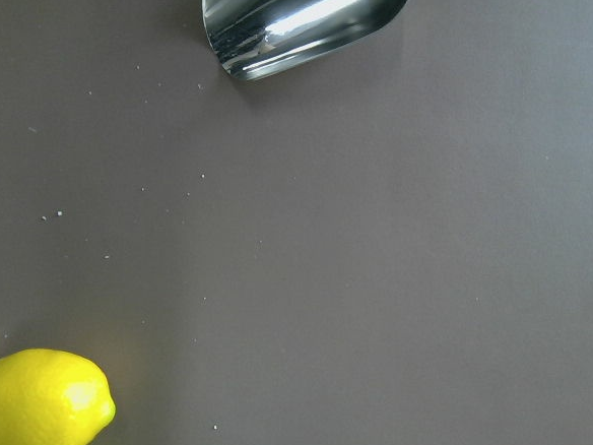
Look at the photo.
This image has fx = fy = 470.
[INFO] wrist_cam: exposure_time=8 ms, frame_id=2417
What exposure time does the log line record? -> The log line records an exposure time of 8 ms.
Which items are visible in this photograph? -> A shiny scoop-like object, a yellow lemon and some small pale specks are visible on a dark grey surface.
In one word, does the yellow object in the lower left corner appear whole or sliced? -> Whole
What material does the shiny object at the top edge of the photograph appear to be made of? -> It appears to be made of polished metal.
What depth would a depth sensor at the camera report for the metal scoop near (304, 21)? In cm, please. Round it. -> 31 cm.
